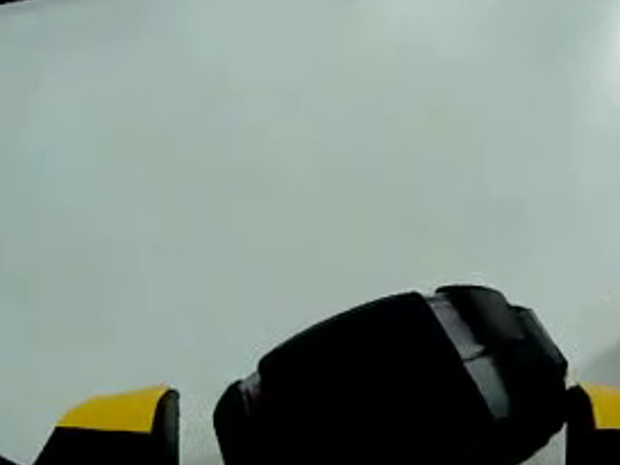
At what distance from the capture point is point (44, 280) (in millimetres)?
191

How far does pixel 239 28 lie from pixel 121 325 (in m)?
0.272

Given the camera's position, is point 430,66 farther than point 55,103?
Yes

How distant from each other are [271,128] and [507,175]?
0.144 m

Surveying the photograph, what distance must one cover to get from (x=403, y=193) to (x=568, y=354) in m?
0.120

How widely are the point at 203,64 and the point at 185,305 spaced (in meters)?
0.194

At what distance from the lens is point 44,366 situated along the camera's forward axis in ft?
0.542

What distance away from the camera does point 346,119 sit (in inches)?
11.49

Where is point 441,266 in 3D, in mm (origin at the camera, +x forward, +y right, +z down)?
(222, 62, 17)

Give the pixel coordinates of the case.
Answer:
(387, 423)

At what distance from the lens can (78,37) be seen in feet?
1.099

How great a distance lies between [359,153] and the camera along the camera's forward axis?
0.889 ft

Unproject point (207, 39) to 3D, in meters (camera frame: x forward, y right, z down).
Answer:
(0.347, -0.083, -0.146)

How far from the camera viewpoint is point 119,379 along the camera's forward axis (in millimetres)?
168

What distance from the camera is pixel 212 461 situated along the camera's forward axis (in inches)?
5.95

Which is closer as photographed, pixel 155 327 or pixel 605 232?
pixel 155 327

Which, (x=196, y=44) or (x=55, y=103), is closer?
(x=55, y=103)

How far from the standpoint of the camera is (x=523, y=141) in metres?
0.295
